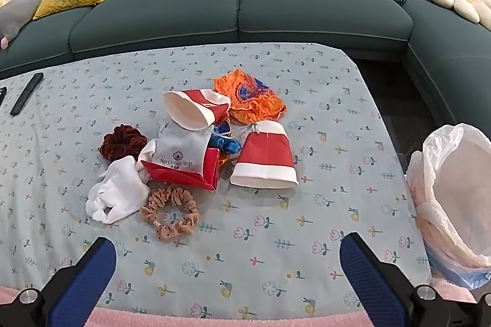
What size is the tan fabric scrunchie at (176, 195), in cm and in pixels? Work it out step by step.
Real size ≈ 6.9 cm
Opposite edges: (146, 220), (196, 204)
Size in the image = √((196 - 146)² + (220 - 204)²) = 52 px
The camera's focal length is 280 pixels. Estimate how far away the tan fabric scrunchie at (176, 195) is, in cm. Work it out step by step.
Distance = focal length × real size / size in the image = 280 × 6.9 / 52 = 37.2 cm
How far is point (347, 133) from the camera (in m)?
0.41
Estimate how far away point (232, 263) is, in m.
0.31
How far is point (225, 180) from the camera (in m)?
0.38
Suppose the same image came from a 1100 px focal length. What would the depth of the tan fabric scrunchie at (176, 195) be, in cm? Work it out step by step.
Distance = focal length × real size / size in the image = 1100 × 6.9 / 52 = 146.0 cm
